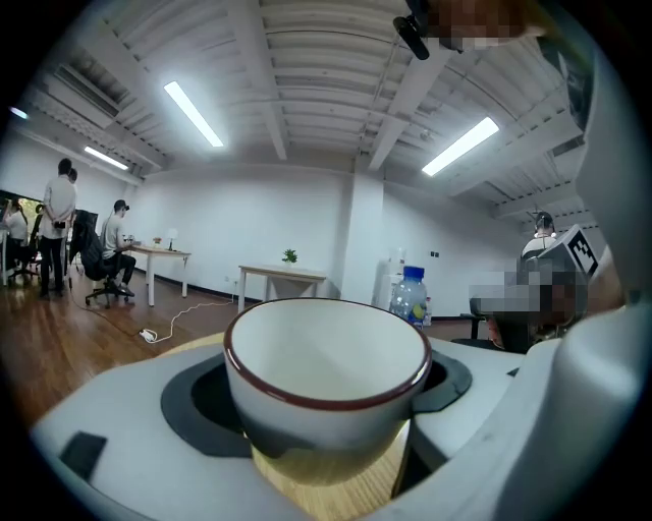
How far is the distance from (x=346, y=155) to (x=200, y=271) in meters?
3.539

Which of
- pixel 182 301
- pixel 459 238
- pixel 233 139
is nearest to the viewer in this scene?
pixel 182 301

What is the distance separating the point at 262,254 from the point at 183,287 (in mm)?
1487

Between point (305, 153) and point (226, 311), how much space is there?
293.6cm

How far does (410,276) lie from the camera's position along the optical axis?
261mm

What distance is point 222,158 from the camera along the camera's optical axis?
94.21 inches

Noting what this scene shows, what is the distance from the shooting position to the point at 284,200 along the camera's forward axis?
252.8 cm

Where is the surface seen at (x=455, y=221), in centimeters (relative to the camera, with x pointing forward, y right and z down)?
(260.4, 275.5, -80.1)

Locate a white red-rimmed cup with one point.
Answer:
(327, 356)

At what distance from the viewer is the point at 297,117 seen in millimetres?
1742

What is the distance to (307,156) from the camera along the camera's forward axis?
2.456m

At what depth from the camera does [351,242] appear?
2.407 metres

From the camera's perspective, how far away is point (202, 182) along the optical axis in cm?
245.4

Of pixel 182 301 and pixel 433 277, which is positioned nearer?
pixel 182 301

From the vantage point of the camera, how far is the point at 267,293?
2522 millimetres

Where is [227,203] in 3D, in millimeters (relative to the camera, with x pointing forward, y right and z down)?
(2492, -1796, -1051)

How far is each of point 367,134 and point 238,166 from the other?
2368mm
